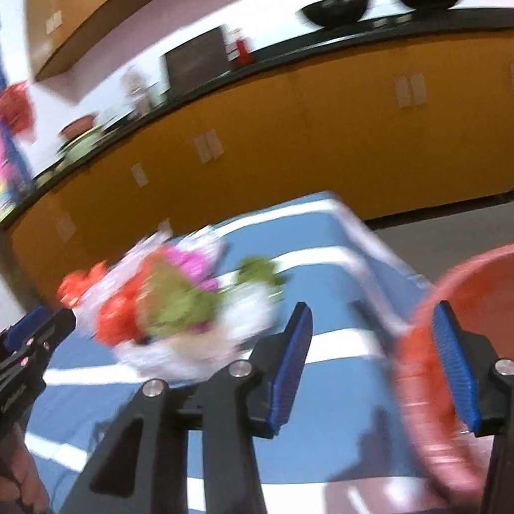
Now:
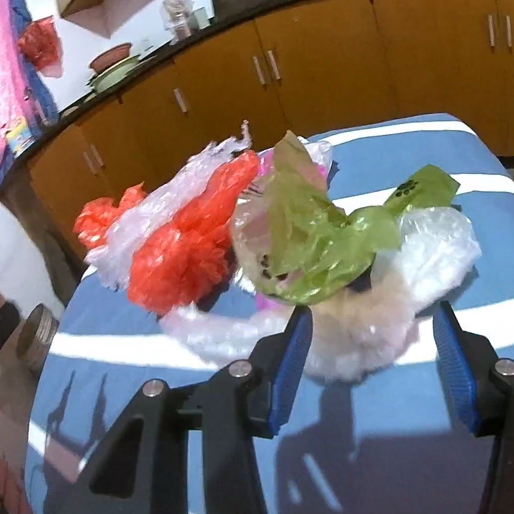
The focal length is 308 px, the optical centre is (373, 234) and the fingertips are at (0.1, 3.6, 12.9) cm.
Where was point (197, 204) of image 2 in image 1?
[134, 281]
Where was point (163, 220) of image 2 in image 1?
[114, 291]
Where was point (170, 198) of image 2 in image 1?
[117, 278]
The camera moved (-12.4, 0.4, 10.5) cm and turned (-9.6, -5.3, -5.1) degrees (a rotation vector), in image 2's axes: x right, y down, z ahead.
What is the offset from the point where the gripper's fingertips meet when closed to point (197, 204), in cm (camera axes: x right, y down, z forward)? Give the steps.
Match in image 1: (134, 281)
Lens distortion: too large to triangulate
Depth ≈ 19.6 cm
Right of the camera ≈ -12.7 cm
Down from the camera ≈ -2.2 cm
Offset = (right, down, depth) - fingertips = (-12.7, -2.2, 19.6) - (0.1, 3.6, 12.9) = (-12.8, -5.8, 6.7) cm
Between the fingers? no
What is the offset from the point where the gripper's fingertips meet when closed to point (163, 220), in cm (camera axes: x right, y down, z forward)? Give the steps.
Match in image 1: (114, 291)
Lens distortion: too large to triangulate
Depth ≈ 18.2 cm
Right of the camera ≈ -14.9 cm
Down from the camera ≈ -1.0 cm
Offset = (right, down, depth) - fingertips = (-14.9, -1.0, 18.2) - (0.1, 3.6, 12.9) = (-15.0, -4.6, 5.3) cm
Between the fingers? no
